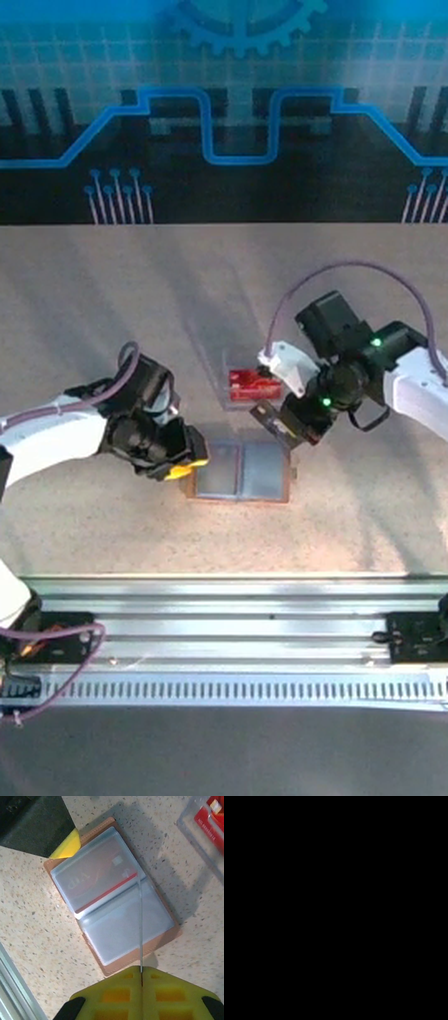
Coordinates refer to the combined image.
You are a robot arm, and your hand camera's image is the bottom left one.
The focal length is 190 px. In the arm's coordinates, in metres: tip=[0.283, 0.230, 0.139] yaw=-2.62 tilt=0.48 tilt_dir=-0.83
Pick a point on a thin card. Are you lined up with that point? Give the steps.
Thin card: at (100, 877)
Where the gripper would land: (153, 938)
Gap right in the image ≈ -0.059 m
Gap up in the image ≈ 0.068 m
Image right, in the arm's axes = (cos(yaw), sin(yaw)) = (cos(-2.62), sin(-2.62)) = (-0.867, -0.498)
Image up, in the arm's axes = (-sin(yaw), cos(yaw)) = (0.498, -0.867)
Move = gap right × image right + gap up × image up = -0.059 × (-0.867, -0.498) + 0.068 × (0.498, -0.867) = (0.085, -0.030) m
New position = tip + move = (0.283, 0.230) + (0.085, -0.030) = (0.368, 0.200) m
Length of the move = √(0.085² + (-0.030)²) = 0.090 m
Lined up (within 0.02 m)? 0.090 ≥ 0.02, so no
